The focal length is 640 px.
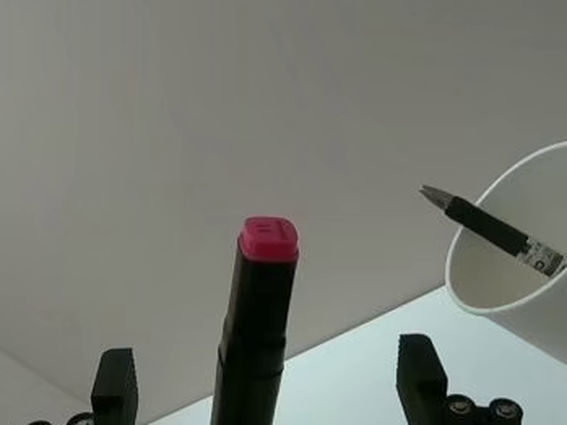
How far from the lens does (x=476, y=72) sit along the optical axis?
0.382 m

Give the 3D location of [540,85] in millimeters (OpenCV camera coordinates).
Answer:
(150, -75, 377)

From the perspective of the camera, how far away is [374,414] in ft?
1.645

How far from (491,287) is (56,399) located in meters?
0.708

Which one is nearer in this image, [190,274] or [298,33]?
[298,33]

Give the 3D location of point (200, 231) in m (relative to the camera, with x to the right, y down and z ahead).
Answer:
(-0.074, 0.016, 0.571)

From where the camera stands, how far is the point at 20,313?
80.8 cm

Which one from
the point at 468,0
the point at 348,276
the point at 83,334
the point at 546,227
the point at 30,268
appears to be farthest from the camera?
the point at 83,334

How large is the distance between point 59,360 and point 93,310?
0.190 meters

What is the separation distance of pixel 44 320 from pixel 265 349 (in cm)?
72.0

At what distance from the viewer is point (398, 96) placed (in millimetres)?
411

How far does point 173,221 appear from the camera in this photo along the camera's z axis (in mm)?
573

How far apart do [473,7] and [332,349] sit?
0.352 m

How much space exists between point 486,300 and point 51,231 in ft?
1.553

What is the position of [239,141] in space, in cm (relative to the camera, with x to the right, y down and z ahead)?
(-3.3, -5.4, 48.0)

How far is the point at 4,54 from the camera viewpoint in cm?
48.0

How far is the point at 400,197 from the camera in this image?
1.557 ft

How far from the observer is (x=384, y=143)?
0.442 metres

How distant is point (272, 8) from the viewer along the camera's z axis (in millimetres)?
389

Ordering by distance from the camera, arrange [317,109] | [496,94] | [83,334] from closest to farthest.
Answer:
1. [496,94]
2. [317,109]
3. [83,334]

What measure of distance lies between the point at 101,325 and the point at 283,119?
16.81 inches

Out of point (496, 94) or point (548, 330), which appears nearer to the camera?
point (548, 330)
